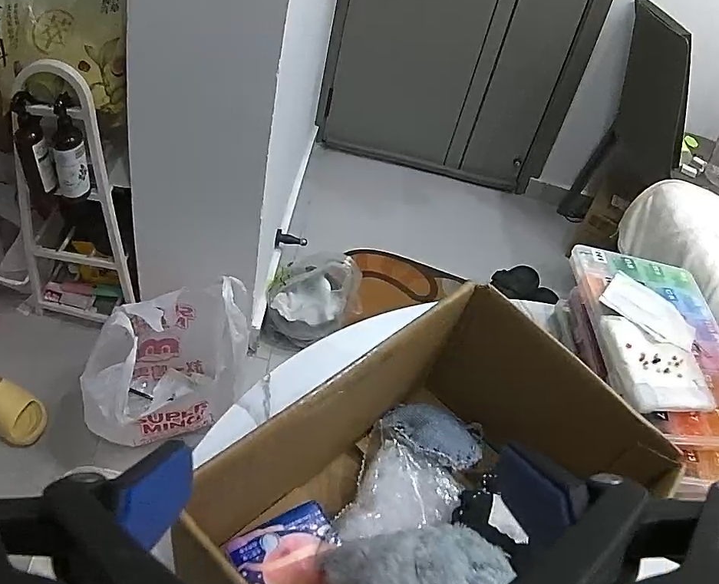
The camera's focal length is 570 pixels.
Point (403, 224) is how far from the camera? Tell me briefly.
In this image, the depth of point (403, 224) is roughly 1.712 m.
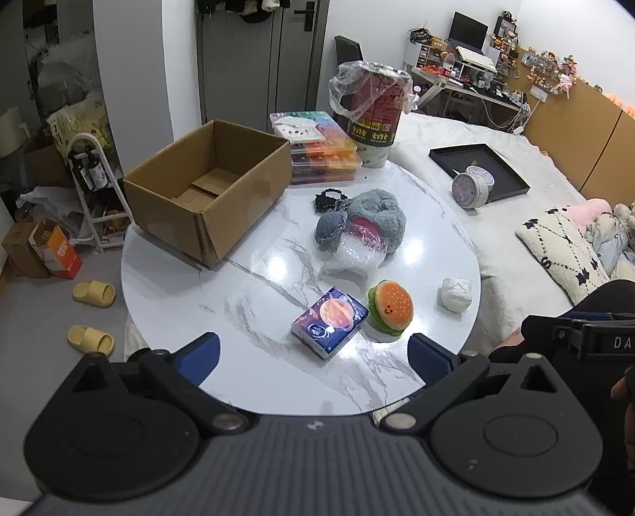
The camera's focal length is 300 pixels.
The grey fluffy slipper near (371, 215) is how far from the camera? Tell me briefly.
In this image, the depth of the grey fluffy slipper near (371, 215) is roughly 0.377 m.
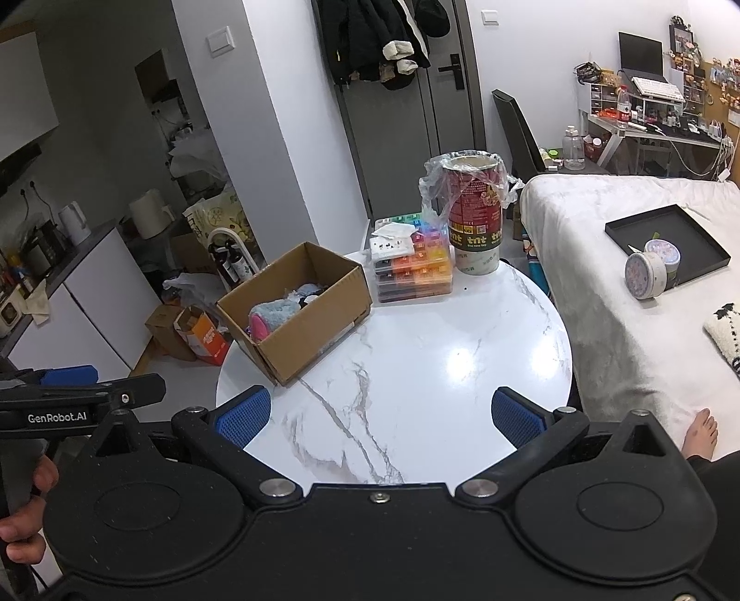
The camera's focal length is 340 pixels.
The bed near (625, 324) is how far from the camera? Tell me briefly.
In this image, the depth of the bed near (625, 324) is roughly 0.743 m.
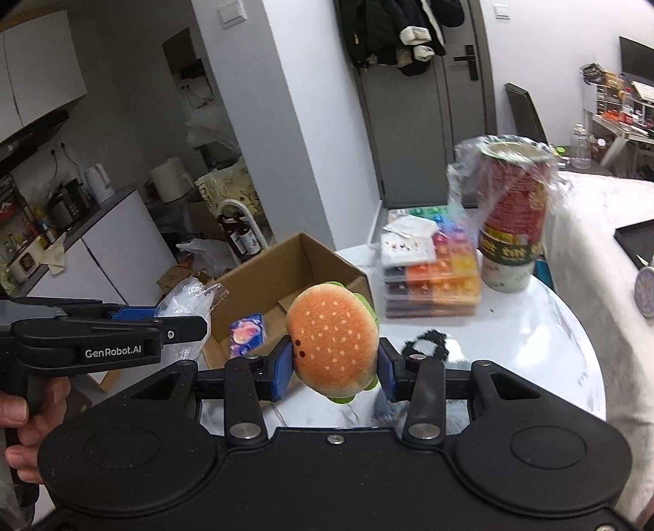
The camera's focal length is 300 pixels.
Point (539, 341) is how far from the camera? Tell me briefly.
In this image, the depth of point (539, 341) is roughly 0.324 m.
